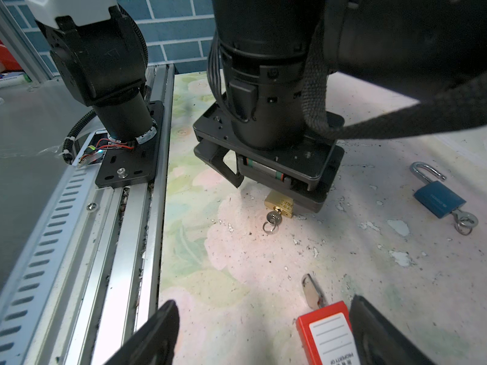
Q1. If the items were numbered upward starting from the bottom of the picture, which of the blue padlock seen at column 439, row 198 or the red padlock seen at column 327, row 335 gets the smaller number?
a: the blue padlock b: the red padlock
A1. b

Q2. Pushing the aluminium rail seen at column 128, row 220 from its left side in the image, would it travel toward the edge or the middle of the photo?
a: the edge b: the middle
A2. b

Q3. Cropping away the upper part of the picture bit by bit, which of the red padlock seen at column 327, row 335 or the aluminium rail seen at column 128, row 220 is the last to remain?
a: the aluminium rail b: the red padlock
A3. b

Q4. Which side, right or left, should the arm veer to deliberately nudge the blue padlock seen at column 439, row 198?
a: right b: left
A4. a

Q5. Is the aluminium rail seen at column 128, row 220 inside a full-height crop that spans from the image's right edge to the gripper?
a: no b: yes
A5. a

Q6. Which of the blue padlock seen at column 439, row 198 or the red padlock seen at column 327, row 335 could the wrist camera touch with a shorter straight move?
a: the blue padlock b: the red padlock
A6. b

